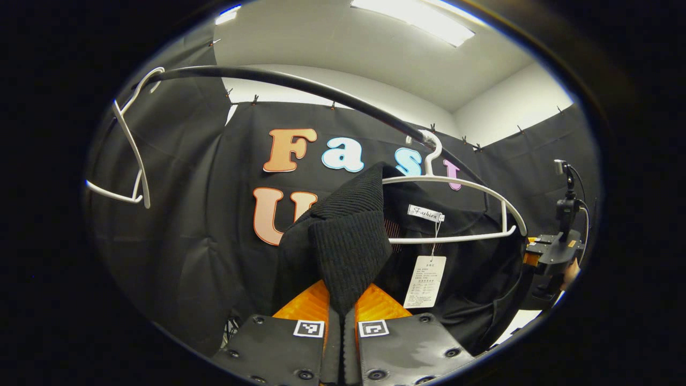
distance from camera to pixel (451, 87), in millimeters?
around 1413mm

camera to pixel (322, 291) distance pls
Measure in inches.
around 3.7in

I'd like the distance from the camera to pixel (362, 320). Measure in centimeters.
around 6.5cm

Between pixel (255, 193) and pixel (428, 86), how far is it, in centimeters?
around 233.6cm

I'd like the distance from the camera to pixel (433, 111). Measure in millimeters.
around 1744mm

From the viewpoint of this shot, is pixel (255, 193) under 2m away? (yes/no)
yes

